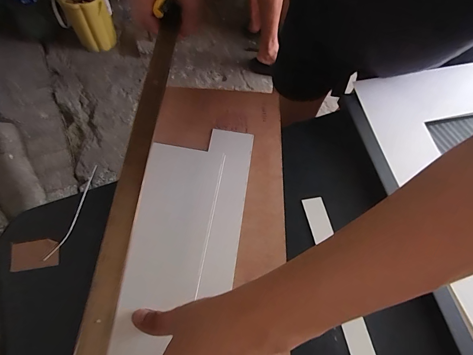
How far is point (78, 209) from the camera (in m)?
0.339
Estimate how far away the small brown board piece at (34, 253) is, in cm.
31.8
